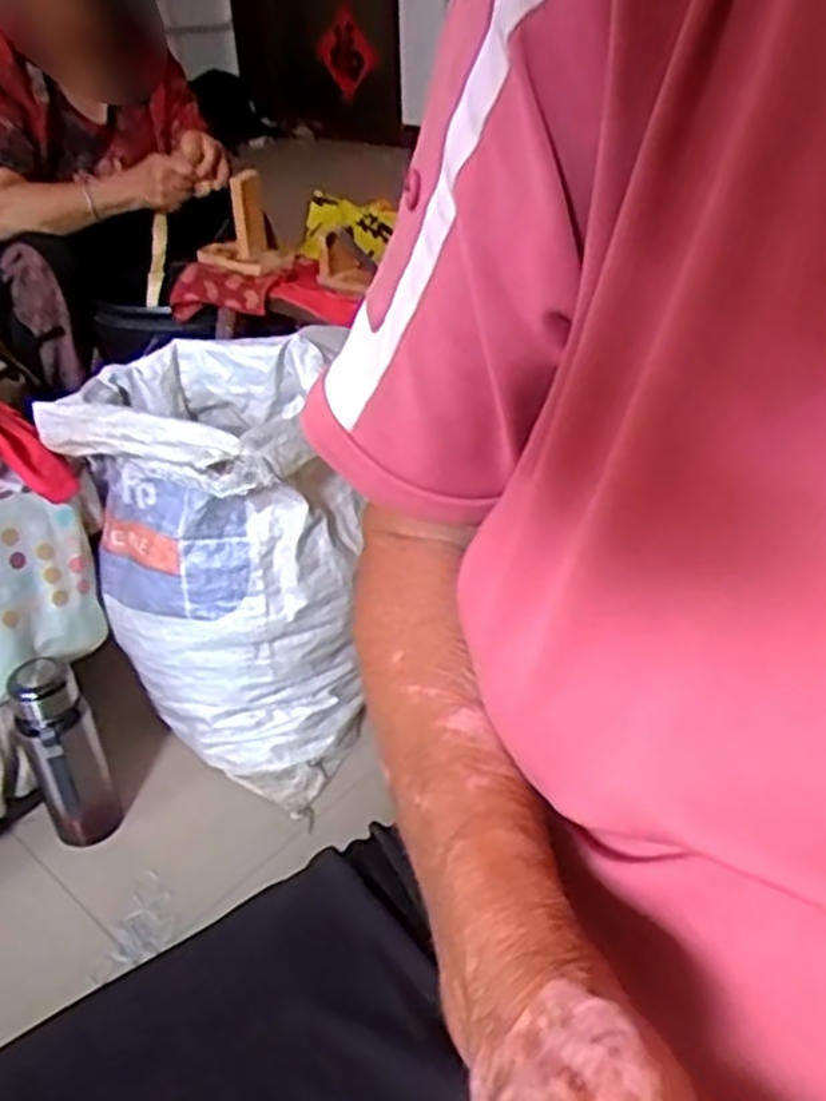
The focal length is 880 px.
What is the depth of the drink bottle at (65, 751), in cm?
94.4
